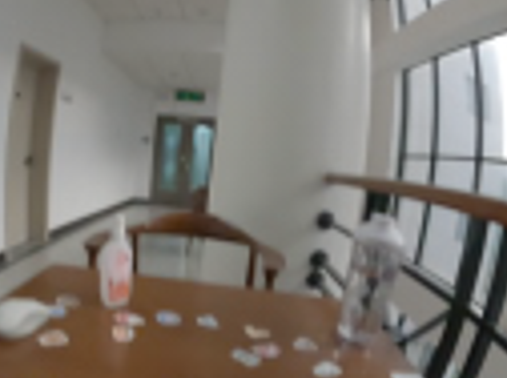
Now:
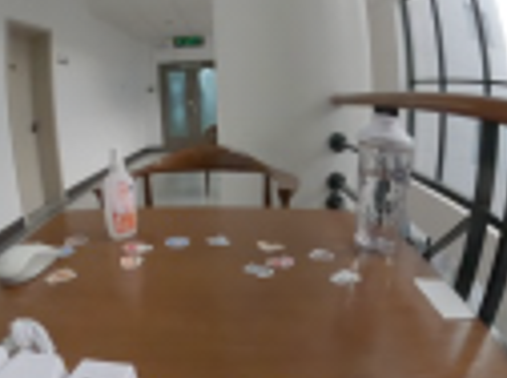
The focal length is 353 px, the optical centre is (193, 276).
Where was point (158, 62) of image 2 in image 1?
[158, 113]
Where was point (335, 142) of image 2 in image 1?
[323, 220]
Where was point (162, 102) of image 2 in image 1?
[155, 154]
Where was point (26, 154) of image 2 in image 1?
[17, 187]
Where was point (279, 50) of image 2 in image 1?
[280, 123]
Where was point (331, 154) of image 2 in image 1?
[318, 232]
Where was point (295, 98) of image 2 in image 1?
[289, 173]
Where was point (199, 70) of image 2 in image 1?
[195, 126]
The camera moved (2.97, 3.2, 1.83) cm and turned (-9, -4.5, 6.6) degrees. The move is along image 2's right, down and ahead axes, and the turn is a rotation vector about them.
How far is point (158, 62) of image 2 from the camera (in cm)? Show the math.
In image 1: (158, 113)
Lens distortion: too large to triangulate
Estimated depth ≈ 635.8 cm
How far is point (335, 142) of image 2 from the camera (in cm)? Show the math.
In image 1: (323, 220)
Lens distortion: too large to triangulate
Estimated depth ≈ 135.9 cm
